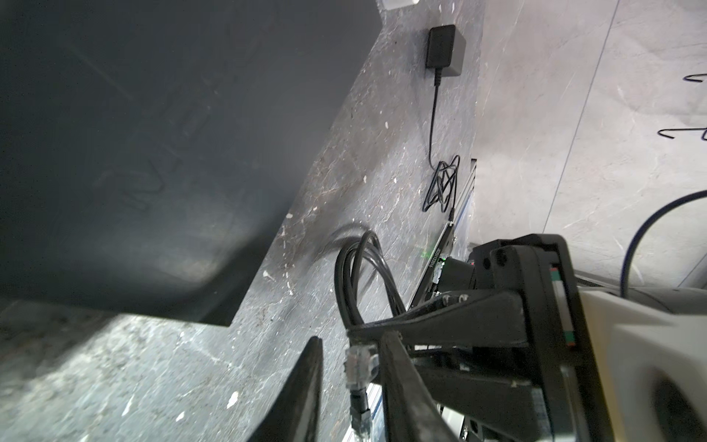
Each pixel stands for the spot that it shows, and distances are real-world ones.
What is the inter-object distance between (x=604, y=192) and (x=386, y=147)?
1.878 ft

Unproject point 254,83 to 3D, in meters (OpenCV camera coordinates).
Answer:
(-0.033, -0.039, 0.083)

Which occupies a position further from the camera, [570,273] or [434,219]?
[434,219]

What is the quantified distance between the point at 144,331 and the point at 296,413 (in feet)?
0.226

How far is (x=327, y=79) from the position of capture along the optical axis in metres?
0.111

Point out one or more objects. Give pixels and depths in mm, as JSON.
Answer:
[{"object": "table", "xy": [153, 382], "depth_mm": 99}, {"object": "switch", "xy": [432, 267], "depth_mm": 423}, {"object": "power adapter", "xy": [446, 50], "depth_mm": 244}]

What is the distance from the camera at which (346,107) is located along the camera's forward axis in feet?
0.542

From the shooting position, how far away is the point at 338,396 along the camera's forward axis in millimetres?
237

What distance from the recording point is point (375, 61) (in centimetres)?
18.2

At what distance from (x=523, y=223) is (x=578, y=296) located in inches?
25.11

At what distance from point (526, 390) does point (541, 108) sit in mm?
568

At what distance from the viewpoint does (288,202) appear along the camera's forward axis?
0.349 ft

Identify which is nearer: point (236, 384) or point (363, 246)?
point (236, 384)

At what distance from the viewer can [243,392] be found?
0.138 meters

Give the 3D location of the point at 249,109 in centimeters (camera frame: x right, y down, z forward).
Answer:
(-3.5, -3.2, 8.4)

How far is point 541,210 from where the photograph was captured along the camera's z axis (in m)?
0.601

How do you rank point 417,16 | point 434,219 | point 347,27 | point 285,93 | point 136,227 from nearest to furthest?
point 136,227 < point 285,93 < point 347,27 < point 417,16 < point 434,219

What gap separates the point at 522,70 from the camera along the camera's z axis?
479mm
